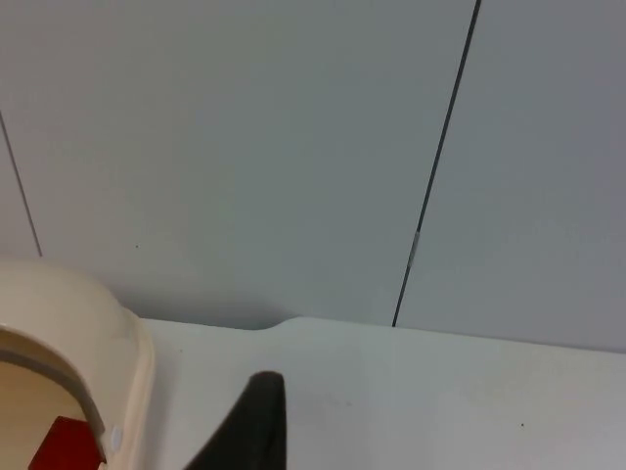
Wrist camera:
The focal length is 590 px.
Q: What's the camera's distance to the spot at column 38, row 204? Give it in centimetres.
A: 61.7 cm
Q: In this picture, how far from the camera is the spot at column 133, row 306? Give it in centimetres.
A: 71.0 cm
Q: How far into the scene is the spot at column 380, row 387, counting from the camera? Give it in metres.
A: 0.631 m
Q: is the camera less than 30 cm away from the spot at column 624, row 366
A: No
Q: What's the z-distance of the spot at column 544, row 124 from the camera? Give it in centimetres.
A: 51.1 cm
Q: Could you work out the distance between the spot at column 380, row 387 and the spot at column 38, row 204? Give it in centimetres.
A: 40.1 cm
